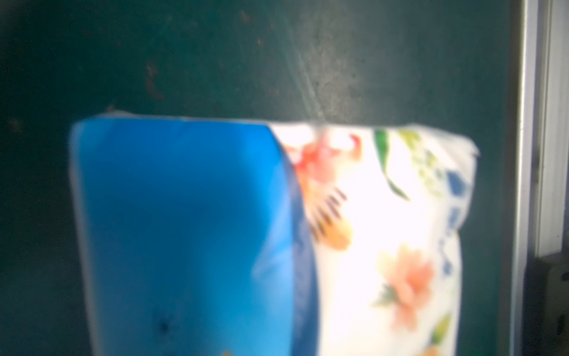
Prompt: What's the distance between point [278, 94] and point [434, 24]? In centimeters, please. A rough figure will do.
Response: 9

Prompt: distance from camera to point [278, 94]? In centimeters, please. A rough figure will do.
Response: 10

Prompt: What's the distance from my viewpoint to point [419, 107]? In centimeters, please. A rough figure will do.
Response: 11

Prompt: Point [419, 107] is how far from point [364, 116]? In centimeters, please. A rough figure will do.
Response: 3

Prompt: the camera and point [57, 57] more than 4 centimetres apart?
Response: yes

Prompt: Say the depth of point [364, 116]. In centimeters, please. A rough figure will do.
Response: 10

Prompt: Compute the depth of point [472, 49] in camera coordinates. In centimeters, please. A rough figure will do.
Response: 11

